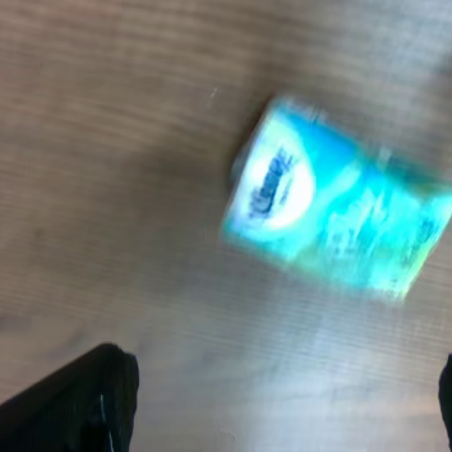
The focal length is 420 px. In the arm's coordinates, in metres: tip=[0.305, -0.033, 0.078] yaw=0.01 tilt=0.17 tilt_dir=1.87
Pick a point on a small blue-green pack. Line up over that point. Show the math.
Small blue-green pack: at (340, 211)
Spot straight below the gripper: (292, 265)
Offset right in the picture ≈ 0.016 m
Offset up in the picture ≈ 0.022 m
Picture right, in the arm's axes = (cos(yaw), sin(yaw)) = (cos(0.01), sin(0.01)) = (1.000, 0.010)
Picture up, in the arm's axes = (-sin(yaw), cos(yaw)) = (-0.010, 1.000)
Move = offset right · picture right + offset up · picture up = 0.016 · (1.000, 0.010) + 0.022 · (-0.010, 1.000) = (0.016, 0.022) m
Target = tip + move = (0.305, -0.033) + (0.016, 0.022) = (0.321, -0.011) m
Length of the move = √(0.016² + 0.022²) = 0.027 m
Already lined up (within 0.02 m)? 0.027 ≥ 0.02, so no
